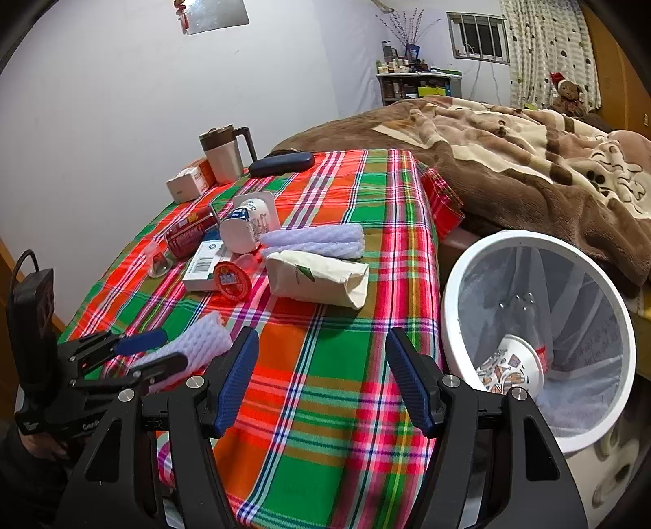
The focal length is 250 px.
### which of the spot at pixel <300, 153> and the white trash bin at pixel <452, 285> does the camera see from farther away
The spot at pixel <300, 153>

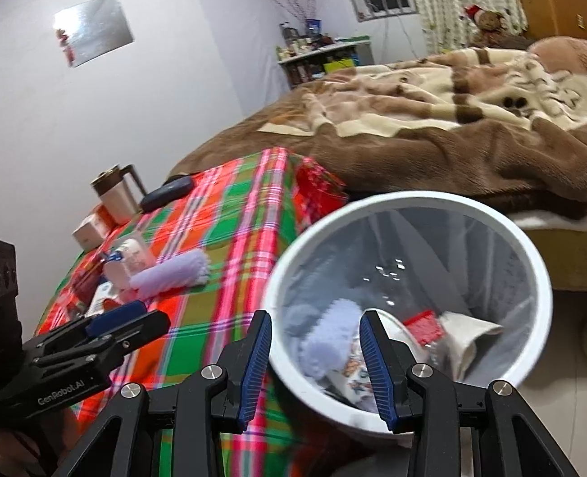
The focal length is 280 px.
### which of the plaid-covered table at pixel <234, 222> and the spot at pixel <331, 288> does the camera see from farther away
The plaid-covered table at pixel <234, 222>

